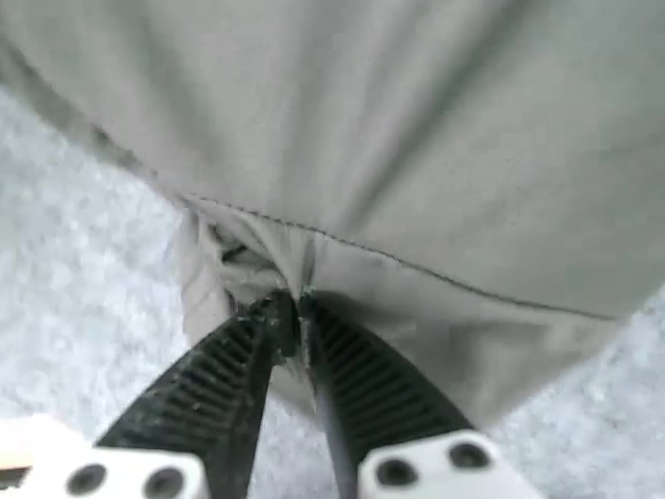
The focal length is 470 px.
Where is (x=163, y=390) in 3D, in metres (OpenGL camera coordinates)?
(-0.032, -0.029, -0.093)

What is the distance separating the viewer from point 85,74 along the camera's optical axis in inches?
4.58

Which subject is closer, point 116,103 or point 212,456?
point 212,456

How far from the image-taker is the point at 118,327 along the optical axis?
0.163 m

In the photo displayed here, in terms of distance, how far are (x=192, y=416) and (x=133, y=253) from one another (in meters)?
0.077

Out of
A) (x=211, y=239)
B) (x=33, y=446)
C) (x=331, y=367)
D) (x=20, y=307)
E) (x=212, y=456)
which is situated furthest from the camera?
(x=33, y=446)

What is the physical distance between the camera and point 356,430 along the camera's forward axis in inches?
3.41

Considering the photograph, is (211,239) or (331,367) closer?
(331,367)

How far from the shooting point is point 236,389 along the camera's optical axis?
0.094 metres

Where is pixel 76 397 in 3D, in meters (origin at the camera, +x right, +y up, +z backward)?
(-0.094, -0.059, -0.179)

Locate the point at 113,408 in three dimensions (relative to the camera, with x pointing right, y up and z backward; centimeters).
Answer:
(-8.1, -6.3, -18.0)

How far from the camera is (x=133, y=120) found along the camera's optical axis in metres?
0.121

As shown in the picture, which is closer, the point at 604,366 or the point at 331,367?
the point at 331,367

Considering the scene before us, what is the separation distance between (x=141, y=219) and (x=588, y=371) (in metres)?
0.156

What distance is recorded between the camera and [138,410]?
0.289 feet

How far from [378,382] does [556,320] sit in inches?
2.81

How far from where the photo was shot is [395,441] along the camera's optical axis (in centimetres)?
8.3

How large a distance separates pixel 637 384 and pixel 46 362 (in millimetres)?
209

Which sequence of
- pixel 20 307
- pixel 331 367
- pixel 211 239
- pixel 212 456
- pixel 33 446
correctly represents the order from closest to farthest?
pixel 212 456
pixel 331 367
pixel 211 239
pixel 20 307
pixel 33 446

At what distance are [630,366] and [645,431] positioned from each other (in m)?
0.035

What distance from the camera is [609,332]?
143mm

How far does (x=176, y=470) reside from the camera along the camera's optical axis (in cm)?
7.4

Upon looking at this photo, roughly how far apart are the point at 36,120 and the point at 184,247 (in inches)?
2.06
